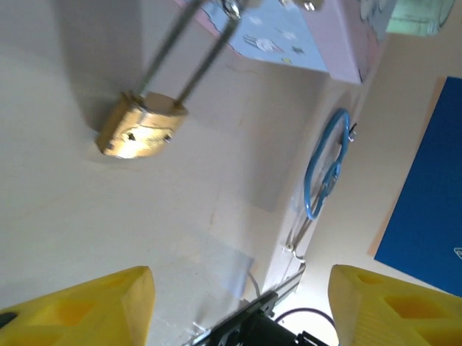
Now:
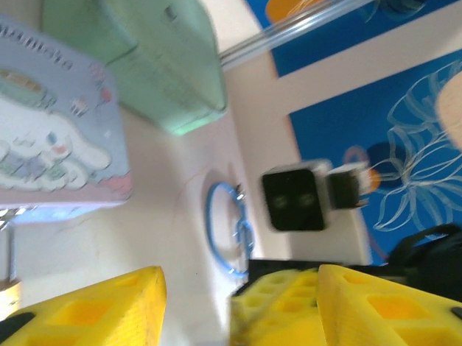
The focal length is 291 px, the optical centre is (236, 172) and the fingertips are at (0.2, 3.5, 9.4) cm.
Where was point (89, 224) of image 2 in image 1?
[251, 79]
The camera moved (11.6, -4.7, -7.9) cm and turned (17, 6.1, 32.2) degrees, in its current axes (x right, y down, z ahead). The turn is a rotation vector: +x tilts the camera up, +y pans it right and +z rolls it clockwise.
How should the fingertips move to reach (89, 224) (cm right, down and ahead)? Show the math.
Match in image 1: (251, 79)
Lens distortion: small
Without the rotation = (251, 79) rotated by (-17, -6.1, -32.2) degrees = (195, 178)
Parallax in x = 195 - 89 = 106 px
Pixels from centre = 195 - 236 = -41 px
Depth = (focal length × move right - pixels from centre × move ahead) / parallax = (291 × 11.6 - (-41) × (-7.9)) / 106 = (3375.6 - 323.9) / 106 = 3051.7 / 106 = 28.8 cm
Right of the camera = (x - centre x) × depth / focal length = (89 - 236) × 28.8 / 291 = -14.5 cm
Down from the camera = (y - centre y) × depth / focal length = (224 - 172) × 28.8 / 291 = 5.1 cm
From the fingertips = (right, down, depth) - fingertips = (-14.5, 5.1, 28.8) - (0.2, 3.5, 9.4) = (-14.7, 1.6, 19.4) cm
Would the fingertips close on that exact spot? no
